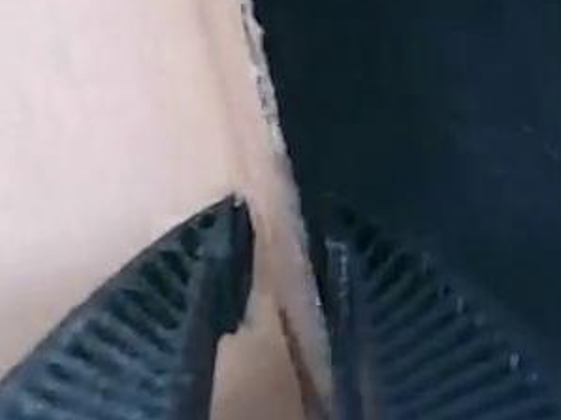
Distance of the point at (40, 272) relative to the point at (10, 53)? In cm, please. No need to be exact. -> The segment joining the point at (10, 53) and the point at (40, 272) has a length of 4 cm.
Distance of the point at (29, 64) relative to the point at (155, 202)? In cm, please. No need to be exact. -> The segment joining the point at (155, 202) and the point at (29, 64) has a length of 3 cm.
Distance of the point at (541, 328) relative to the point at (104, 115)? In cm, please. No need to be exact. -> The segment joining the point at (104, 115) and the point at (541, 328) has a length of 10 cm.
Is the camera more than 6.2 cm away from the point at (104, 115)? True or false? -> true
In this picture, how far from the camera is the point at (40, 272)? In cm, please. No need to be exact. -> The point at (40, 272) has a depth from the camera of 16 cm.
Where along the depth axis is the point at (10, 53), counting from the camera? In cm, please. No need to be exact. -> Looking through the camera, the point at (10, 53) is about 15 cm away.
